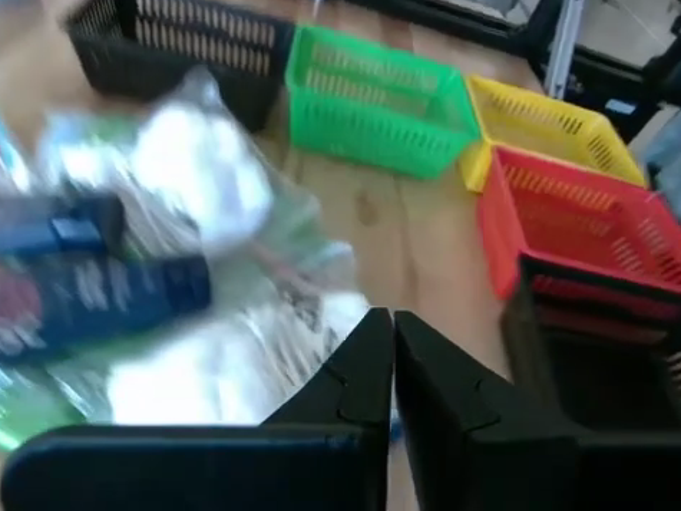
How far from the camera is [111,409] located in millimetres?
182

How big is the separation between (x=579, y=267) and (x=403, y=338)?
23.7cm

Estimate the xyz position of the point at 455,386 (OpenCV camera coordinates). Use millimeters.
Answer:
(17, 20, 69)

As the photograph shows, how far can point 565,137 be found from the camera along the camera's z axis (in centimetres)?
46.7

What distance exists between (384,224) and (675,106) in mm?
678

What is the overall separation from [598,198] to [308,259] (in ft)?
0.90

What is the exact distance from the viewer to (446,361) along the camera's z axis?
0.255 ft

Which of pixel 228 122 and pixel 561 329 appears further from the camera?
pixel 561 329

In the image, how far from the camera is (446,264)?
333 millimetres

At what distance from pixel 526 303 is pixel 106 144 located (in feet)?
0.80

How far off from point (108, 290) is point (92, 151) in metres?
0.08

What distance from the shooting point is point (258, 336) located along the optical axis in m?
0.21

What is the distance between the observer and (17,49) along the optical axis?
36.4 cm

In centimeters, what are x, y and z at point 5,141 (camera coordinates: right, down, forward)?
(-20.3, -6.9, 28.2)

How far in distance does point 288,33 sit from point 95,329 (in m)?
0.32

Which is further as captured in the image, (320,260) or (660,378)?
(660,378)

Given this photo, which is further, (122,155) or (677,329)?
(677,329)

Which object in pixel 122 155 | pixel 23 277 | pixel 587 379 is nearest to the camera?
pixel 23 277

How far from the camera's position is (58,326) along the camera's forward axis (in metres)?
0.18

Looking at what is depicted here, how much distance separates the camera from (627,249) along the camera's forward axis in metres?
0.39

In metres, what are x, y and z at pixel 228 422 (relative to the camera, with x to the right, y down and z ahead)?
(-0.042, 0.063, 0.176)

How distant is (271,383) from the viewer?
0.633ft

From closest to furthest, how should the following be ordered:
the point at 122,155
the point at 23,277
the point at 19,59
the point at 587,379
the point at 23,277
the point at 122,155
the point at 587,379
the point at 19,59
